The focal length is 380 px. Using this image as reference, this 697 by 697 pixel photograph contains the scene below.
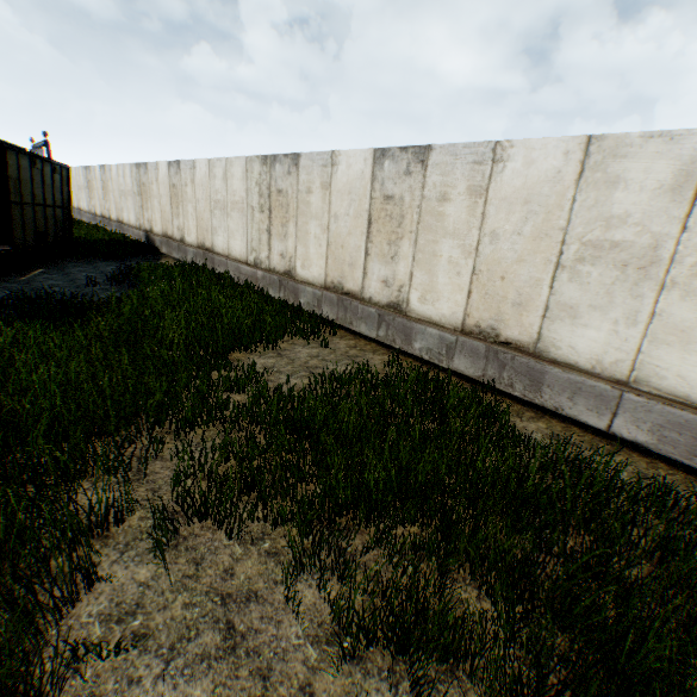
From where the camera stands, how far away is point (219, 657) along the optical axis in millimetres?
2436

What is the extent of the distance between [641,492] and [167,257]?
17.3 m

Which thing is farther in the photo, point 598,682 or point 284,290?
point 284,290

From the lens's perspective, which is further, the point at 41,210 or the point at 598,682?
the point at 41,210

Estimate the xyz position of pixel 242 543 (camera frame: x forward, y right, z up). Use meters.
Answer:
(3.23, -0.89, -1.64)

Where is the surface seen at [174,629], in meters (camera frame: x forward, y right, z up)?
(2.56, -1.16, -1.87)

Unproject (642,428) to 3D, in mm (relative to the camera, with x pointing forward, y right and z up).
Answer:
(4843, 3710, -1001)

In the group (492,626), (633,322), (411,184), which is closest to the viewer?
(492,626)

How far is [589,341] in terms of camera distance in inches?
202

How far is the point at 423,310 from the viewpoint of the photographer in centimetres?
702

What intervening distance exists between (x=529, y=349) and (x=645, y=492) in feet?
7.51

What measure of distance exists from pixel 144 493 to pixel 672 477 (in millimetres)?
5921

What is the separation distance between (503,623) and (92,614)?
2767 mm

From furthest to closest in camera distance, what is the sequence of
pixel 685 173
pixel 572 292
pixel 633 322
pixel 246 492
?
pixel 572 292 > pixel 633 322 > pixel 685 173 > pixel 246 492

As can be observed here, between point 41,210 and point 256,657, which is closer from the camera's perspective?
point 256,657

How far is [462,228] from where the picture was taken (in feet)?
20.2

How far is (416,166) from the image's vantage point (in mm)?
6568

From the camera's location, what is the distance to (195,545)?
10.4 feet

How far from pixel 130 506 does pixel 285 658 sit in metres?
1.97

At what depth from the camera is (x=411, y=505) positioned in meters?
3.62

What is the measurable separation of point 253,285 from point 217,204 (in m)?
3.60

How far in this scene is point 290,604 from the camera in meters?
2.79

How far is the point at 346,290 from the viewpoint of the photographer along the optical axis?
845 centimetres
